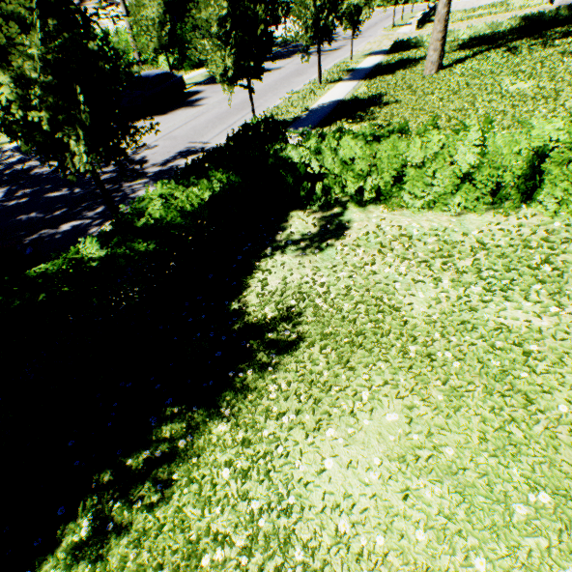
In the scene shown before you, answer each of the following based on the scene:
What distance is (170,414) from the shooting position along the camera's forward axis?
422cm

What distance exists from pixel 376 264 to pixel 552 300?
2513mm

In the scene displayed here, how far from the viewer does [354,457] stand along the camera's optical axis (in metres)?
3.40

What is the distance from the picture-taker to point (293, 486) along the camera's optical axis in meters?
3.27

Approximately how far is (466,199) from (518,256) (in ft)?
5.49

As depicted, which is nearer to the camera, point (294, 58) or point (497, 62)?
point (497, 62)

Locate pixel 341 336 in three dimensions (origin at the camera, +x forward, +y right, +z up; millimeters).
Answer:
(4605, 823, -752)

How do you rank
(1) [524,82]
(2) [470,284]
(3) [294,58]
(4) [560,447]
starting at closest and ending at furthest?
(4) [560,447] < (2) [470,284] < (1) [524,82] < (3) [294,58]

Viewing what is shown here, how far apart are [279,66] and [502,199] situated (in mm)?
24847

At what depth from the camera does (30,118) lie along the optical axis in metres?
5.00

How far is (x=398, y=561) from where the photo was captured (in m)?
2.73

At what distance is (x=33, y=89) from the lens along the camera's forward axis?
533cm

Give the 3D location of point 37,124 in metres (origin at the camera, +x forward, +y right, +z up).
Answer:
(5.63, -4.62, 3.01)

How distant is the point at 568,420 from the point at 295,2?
63.5ft

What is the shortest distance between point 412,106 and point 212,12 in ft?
26.1

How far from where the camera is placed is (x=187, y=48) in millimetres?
27274

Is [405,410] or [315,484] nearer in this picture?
[315,484]

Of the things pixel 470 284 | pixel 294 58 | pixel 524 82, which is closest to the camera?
pixel 470 284

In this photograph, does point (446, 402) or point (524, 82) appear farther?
point (524, 82)

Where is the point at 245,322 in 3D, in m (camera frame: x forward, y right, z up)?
(5.28, -0.68, -0.62)

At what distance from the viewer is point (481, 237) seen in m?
5.62

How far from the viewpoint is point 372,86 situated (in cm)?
1649

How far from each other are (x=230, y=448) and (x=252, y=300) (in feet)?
8.52
